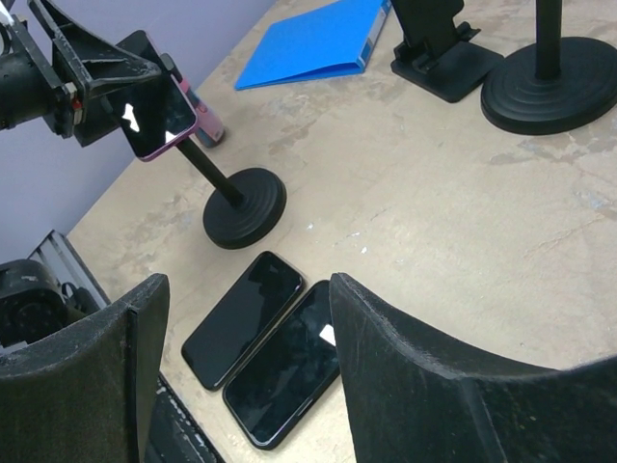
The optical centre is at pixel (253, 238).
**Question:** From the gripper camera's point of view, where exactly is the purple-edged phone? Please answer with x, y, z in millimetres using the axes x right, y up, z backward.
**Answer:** [-95, 121, -398]

